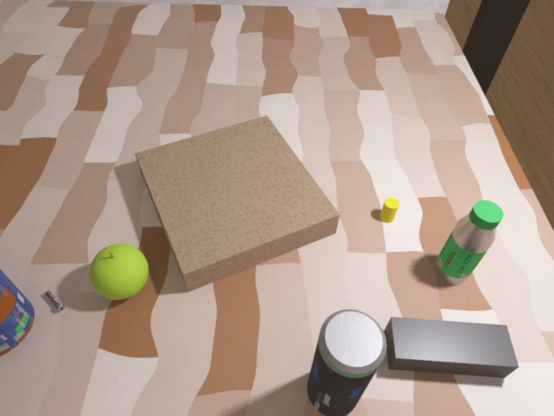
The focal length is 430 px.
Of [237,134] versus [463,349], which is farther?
[237,134]

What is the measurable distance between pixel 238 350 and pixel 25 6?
0.920 metres

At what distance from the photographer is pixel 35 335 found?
468 mm

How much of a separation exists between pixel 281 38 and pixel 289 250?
0.525m

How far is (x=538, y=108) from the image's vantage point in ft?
7.310

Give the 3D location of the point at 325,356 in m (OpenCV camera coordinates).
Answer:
(0.037, 0.114, 0.329)

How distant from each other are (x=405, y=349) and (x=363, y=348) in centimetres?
12.7

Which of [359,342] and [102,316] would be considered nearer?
[359,342]

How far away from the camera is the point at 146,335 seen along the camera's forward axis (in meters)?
0.471

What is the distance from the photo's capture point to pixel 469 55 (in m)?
2.056

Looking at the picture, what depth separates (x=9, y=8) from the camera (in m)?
0.932

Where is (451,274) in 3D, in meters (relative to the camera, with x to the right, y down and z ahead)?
(0.207, 0.078, 0.506)

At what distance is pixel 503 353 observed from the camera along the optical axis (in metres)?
0.433

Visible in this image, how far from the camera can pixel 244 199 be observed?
54.5cm

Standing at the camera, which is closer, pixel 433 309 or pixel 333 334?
pixel 333 334

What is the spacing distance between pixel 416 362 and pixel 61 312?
15.40 inches

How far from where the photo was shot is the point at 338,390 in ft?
1.161
